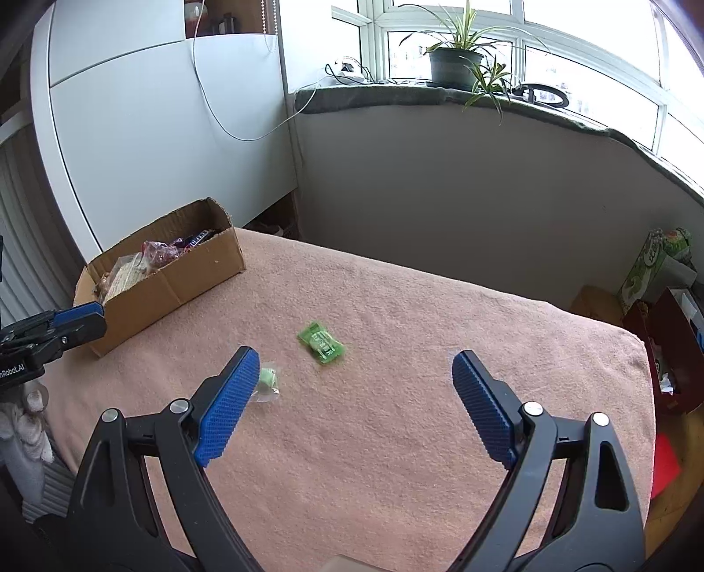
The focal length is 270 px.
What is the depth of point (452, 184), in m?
0.63
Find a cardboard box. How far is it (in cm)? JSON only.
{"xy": [176, 282], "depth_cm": 27.0}
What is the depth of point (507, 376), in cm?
20.4
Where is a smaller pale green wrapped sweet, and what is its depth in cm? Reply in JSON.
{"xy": [269, 381], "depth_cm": 21.0}
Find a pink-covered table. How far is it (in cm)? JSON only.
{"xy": [396, 418], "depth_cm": 19.0}
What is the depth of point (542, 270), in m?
0.65
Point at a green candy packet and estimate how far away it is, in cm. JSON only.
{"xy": [321, 344], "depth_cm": 24.2}
